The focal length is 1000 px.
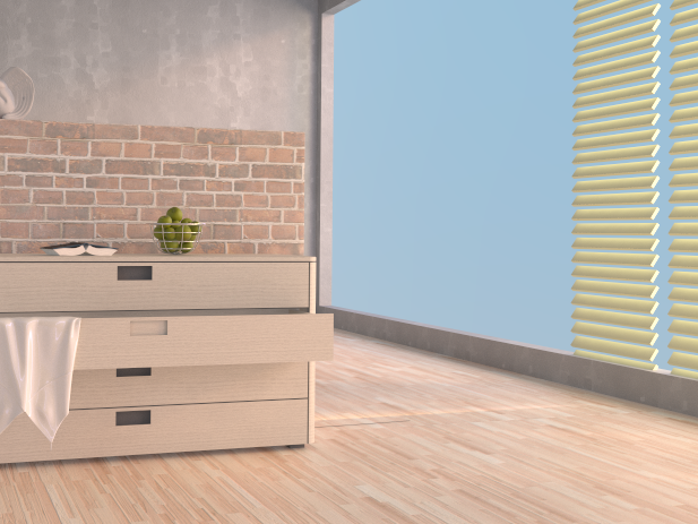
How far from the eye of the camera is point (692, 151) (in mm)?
3986

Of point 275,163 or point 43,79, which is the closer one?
point 275,163

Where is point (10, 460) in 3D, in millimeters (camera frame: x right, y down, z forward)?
(-973, 570, 2846)

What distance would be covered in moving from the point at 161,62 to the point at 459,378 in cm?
353

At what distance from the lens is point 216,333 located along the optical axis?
2861mm

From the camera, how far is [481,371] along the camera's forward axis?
510cm

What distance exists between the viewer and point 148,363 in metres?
2.78

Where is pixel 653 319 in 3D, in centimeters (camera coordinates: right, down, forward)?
(124, 23, 424)

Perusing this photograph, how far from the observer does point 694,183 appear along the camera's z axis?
13.1 ft

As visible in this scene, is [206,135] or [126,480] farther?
[206,135]

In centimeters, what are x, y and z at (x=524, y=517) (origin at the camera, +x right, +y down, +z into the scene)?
(42, 62, 251)

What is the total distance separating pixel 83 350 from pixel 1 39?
4618 mm

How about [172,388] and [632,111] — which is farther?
[632,111]

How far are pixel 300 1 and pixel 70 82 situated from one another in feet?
6.06

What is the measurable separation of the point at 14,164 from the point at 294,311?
105 cm

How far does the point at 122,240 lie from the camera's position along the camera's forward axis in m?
3.41

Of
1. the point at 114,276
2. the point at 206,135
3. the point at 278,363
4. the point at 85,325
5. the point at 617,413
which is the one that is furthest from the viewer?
the point at 617,413

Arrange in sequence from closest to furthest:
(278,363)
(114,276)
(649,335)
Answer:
(114,276), (278,363), (649,335)

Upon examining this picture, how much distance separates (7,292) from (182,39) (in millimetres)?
4651

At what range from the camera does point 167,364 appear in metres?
2.81

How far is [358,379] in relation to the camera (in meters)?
4.75

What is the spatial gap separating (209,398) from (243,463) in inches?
8.9

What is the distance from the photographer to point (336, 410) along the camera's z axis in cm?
393
